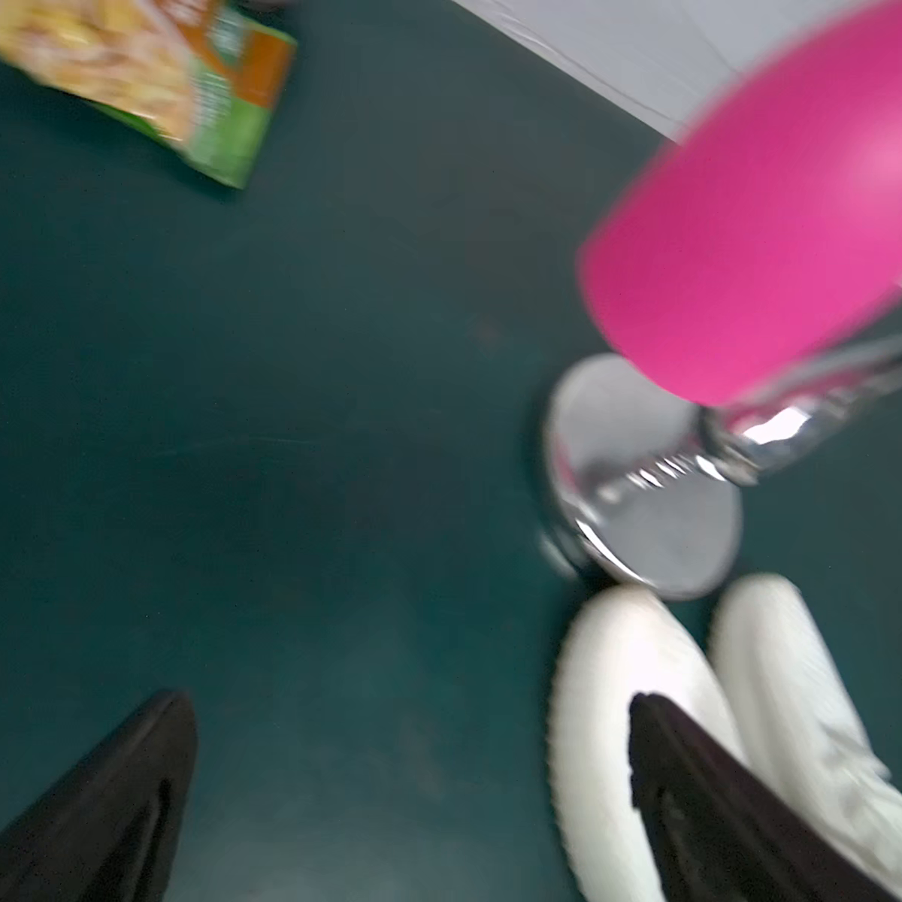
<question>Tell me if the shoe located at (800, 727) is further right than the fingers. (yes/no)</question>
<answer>yes</answer>
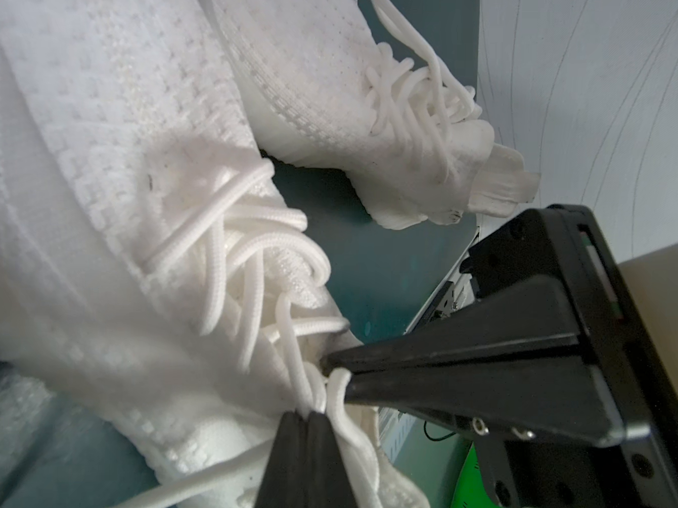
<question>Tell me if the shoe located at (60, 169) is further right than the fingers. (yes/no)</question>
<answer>no</answer>
